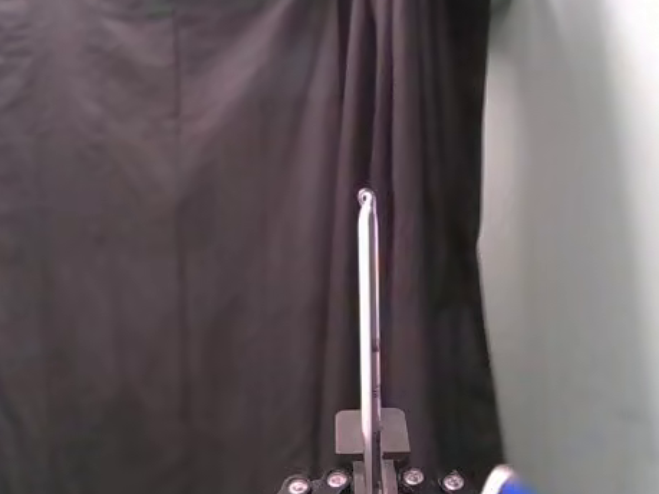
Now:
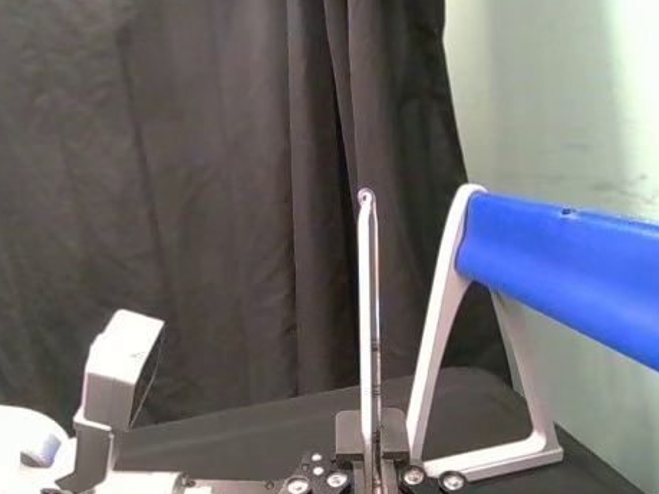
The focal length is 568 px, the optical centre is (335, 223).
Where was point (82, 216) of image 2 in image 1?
[121, 367]
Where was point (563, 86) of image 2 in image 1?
[591, 307]
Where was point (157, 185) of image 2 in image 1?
[195, 347]
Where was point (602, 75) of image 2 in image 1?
[628, 309]
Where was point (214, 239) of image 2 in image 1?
[243, 405]
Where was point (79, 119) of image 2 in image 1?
[132, 277]
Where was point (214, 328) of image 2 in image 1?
out of view
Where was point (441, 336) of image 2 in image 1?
out of view
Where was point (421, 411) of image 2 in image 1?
out of view
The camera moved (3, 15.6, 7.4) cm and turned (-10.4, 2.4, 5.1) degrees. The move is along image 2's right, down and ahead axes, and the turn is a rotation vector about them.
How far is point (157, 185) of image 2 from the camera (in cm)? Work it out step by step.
In image 1: (195, 347)
Lens distortion: small
Without the rotation = (195, 347) rotated by (10.4, -2.4, -5.1) degrees = (180, 256)
Shift in y = 256 - 185 = 71 px
Pixels from centre = 256 - 223 = 33 px
Depth = (focal length · move down - pixels from centre · move ahead) / shift = (568 · 15.6 - 33 · 7.4) / 71 = (8860.8 - 244.2) / 71 = 8616.6 / 71 = 121.4 cm
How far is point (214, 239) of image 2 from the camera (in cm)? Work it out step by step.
In image 1: (243, 405)
Lens distortion: small
Without the rotation = (243, 405) rotated by (10.4, -2.4, -5.1) degrees = (234, 306)
Shift in y = 306 - 239 = 67 px
Pixels from centre = 306 - 223 = 83 px
Depth = (focal length · move down - pixels from centre · move ahead) / shift = (568 · 15.6 - 83 · 7.4) / 67 = (8860.8 - 614.2) / 67 = 8246.6 / 67 = 123.1 cm
